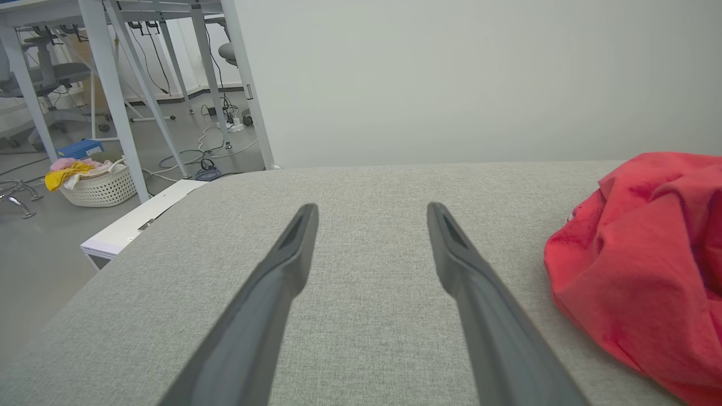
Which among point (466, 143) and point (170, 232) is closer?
point (170, 232)

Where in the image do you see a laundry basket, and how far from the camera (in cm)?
(96,180), 103.5 cm

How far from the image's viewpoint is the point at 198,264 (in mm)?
286

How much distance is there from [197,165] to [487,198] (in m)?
1.49

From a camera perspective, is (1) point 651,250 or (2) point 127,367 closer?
(1) point 651,250

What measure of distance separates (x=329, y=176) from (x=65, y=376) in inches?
13.47

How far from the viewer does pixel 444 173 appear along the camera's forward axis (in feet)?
1.34

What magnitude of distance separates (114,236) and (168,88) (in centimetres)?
252.4

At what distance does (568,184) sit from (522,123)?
0.33m

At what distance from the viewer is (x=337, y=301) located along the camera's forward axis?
23.3 cm

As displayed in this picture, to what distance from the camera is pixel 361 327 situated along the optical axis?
8.36 inches

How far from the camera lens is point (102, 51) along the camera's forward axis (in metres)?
0.77

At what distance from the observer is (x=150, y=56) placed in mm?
2386

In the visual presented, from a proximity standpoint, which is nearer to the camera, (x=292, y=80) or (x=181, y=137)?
(x=292, y=80)

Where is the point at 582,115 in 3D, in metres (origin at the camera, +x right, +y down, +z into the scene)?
(0.507, -0.179, 0.608)

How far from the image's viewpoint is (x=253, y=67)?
624 millimetres

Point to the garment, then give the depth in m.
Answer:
(648, 265), 0.147 m

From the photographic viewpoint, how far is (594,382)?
0.551ft

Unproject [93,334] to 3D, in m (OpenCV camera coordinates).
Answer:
(-0.233, 0.123, 0.228)
